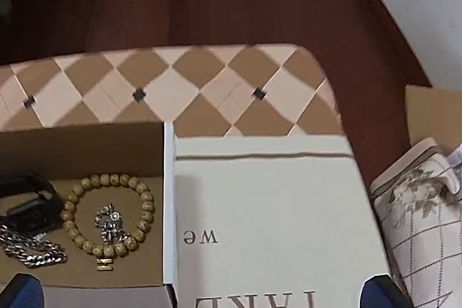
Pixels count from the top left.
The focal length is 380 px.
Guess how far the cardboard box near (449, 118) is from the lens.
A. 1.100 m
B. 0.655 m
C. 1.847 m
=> B
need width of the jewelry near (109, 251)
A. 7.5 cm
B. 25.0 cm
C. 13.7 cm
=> A
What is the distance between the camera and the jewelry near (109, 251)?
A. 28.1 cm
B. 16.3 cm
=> A
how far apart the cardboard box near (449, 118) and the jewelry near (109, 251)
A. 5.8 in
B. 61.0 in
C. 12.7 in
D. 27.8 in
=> D
